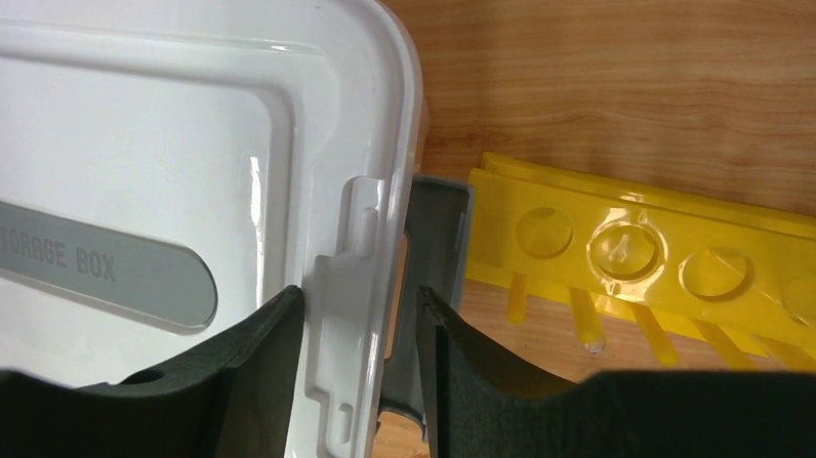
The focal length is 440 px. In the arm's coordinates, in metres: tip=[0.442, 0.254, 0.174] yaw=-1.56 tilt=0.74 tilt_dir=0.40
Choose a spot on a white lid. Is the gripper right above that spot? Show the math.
White lid: at (187, 121)
Going straight down, the gripper lands at: (359, 297)
Offset right in the picture ≈ -0.057 m
Offset up in the picture ≈ 0.058 m
Picture right, in the arm's axes = (cos(yaw), sin(yaw)) = (cos(-1.56), sin(-1.56)) = (0.011, -1.000)
Picture up, in the arm's axes = (-sin(yaw), cos(yaw)) = (1.000, 0.011)
Move = offset right × picture right + offset up × picture up = -0.057 × (0.011, -1.000) + 0.058 × (1.000, 0.011) = (0.057, 0.058) m
Target = tip + move = (0.442, 0.254) + (0.057, 0.058) = (0.499, 0.312) m
Distance to move = √(0.057² + 0.058²) = 0.081 m
Lined up (within 0.02 m)? 0.081 ≥ 0.02, so no
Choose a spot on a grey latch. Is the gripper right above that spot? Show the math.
Grey latch: at (440, 201)
Going straight down, the gripper lands at: (359, 297)
Offset right in the picture ≈ 0.020 m
Offset up in the picture ≈ 0.030 m
Picture right, in the arm's axes = (cos(yaw), sin(yaw)) = (cos(-1.56), sin(-1.56)) = (0.011, -1.000)
Picture up, in the arm's axes = (-sin(yaw), cos(yaw)) = (1.000, 0.011)
Move = offset right × picture right + offset up × picture up = 0.020 × (0.011, -1.000) + 0.030 × (1.000, 0.011) = (0.030, -0.020) m
Target = tip + move = (0.442, 0.254) + (0.030, -0.020) = (0.472, 0.234) m
Distance to move = √(0.030² + (-0.020)²) = 0.036 m
Lined up (within 0.02 m)? 0.036 ≥ 0.02, so no
